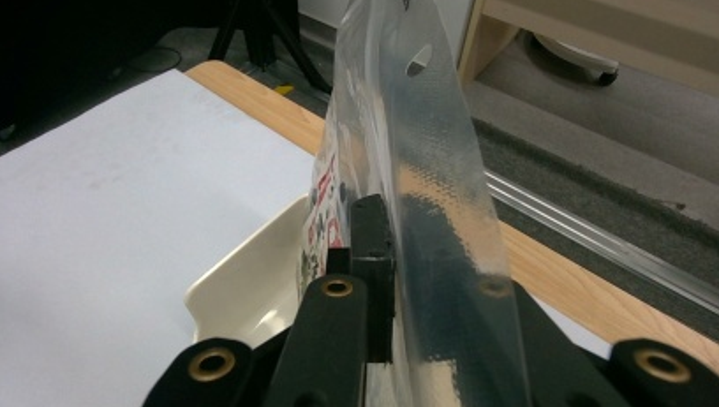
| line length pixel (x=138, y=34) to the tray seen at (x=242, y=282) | 151cm |
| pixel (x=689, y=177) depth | 125cm |
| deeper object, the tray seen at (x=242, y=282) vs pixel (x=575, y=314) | pixel (x=575, y=314) |
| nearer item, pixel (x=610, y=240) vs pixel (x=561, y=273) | pixel (x=561, y=273) |
